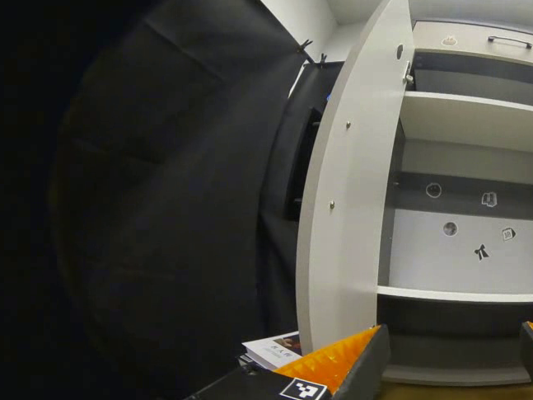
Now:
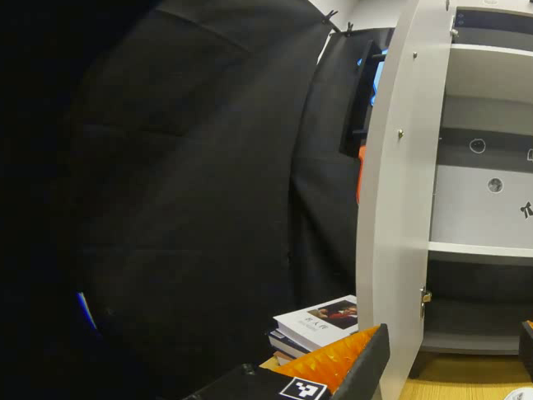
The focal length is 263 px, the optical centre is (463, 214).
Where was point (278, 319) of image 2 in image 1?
[246, 345]
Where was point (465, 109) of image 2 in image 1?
[422, 153]
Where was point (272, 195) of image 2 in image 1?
[241, 228]
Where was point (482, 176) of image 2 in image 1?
[437, 220]
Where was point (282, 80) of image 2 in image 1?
[255, 114]
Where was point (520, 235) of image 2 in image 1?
[473, 278]
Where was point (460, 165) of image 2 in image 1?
[416, 209]
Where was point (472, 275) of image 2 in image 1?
[427, 313]
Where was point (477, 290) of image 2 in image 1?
[433, 327]
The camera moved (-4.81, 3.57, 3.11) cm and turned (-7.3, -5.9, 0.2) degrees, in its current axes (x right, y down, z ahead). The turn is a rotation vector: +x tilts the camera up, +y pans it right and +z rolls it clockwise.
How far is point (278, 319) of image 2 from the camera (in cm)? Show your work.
Same point in image 1: (246, 345)
Lens distortion: too large to triangulate
Depth by eye ≈ 40.8 cm
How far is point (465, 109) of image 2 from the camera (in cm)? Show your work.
Same point in image 1: (422, 153)
Lens distortion: too large to triangulate
Depth by eye ≈ 63.6 cm
